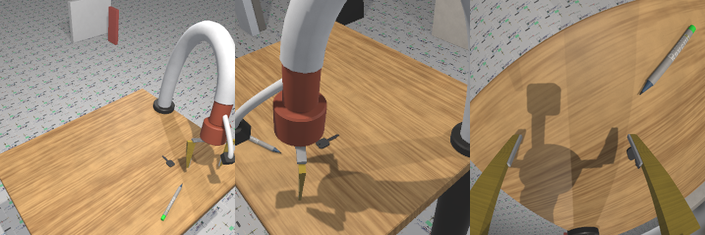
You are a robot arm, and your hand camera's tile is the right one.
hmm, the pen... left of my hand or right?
Right.
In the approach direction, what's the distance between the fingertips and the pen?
4.6 centimeters ahead.
